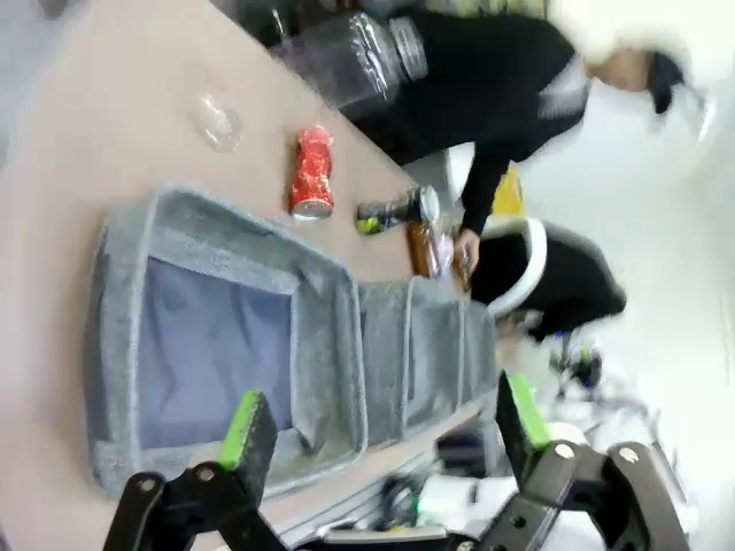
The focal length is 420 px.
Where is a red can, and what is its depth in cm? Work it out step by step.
Position in the image: (311, 172)
Endpoints: (294, 172), (331, 172)
Size in pixels = 331 - 294 = 37 px
Actual size ≈ 4.7 cm
Depth = focal length · actual size / size in pixels = 420 · 4.7 / 37 = 53.4 cm
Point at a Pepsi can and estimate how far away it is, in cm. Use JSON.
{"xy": [397, 211], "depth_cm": 63.4}
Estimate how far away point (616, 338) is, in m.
2.755
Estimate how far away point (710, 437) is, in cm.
228.3
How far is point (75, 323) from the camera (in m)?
0.250
